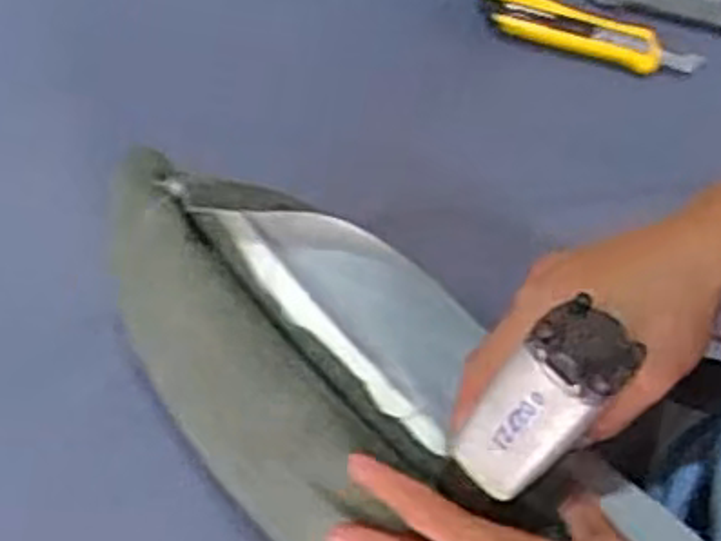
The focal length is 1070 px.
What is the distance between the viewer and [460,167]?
0.778 meters

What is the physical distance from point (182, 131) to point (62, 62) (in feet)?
0.378

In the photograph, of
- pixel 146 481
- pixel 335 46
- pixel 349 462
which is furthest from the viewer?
pixel 335 46

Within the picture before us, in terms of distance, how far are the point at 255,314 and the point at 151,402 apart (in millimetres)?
213

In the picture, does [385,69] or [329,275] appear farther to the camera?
[385,69]

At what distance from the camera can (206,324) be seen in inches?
23.20

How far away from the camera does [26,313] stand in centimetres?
78.7

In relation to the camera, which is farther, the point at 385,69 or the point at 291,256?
the point at 385,69

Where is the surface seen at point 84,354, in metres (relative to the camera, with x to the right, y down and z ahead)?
(-0.198, 0.061, 0.771)

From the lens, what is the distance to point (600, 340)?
0.435 meters

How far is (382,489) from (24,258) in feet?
1.385

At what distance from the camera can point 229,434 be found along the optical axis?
63.2 cm

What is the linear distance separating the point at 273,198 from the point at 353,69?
268 millimetres

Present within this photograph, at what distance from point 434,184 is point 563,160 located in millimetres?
96

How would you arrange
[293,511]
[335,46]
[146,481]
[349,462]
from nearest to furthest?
[349,462], [293,511], [146,481], [335,46]

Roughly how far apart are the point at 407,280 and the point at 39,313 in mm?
336

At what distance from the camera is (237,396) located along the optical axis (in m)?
0.597

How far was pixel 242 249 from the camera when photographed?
22.21 inches

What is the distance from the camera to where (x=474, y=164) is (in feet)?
2.553

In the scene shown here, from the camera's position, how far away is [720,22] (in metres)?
0.783

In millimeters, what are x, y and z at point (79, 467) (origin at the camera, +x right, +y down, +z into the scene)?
(-194, 136, 741)

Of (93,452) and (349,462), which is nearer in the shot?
(349,462)

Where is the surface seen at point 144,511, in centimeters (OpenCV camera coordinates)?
(-14.5, 16.1, 71.9)
